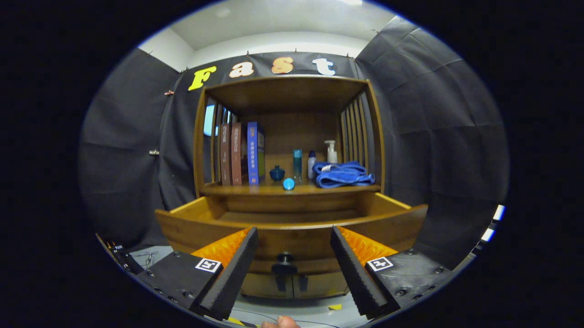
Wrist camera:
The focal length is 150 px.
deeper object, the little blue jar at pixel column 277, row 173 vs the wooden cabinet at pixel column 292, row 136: The wooden cabinet.
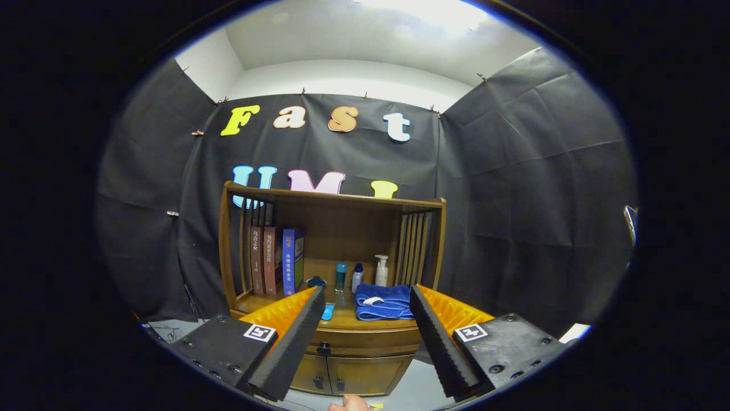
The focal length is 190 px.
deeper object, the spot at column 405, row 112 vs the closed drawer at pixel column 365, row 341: The spot at column 405, row 112.
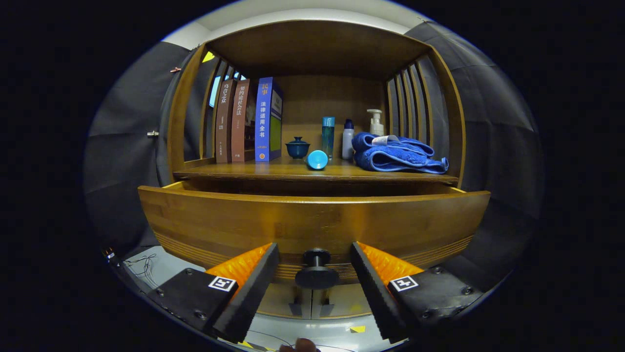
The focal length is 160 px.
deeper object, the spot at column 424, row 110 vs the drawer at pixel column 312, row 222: The spot at column 424, row 110.
